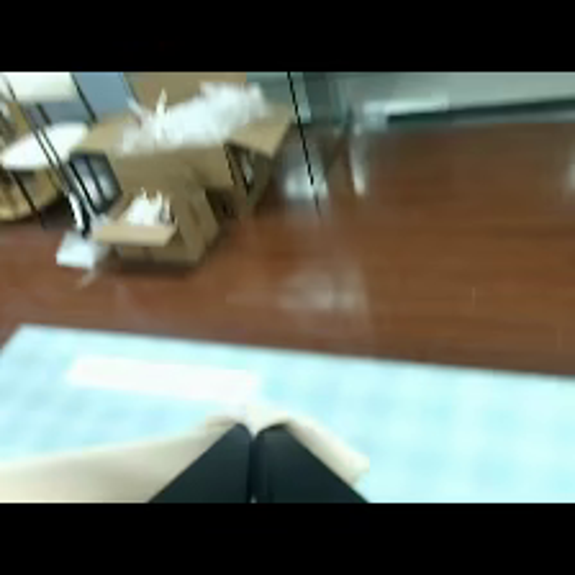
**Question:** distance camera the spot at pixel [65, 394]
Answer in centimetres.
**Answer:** 92.2 cm

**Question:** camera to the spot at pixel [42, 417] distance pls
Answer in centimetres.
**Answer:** 90.0 cm

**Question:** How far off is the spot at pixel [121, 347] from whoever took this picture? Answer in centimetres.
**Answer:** 96.7 cm

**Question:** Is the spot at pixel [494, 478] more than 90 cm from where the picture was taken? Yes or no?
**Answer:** no

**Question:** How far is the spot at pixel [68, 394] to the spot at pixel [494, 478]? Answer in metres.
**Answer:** 0.619 m

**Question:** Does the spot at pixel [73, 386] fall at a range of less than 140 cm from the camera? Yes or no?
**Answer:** yes

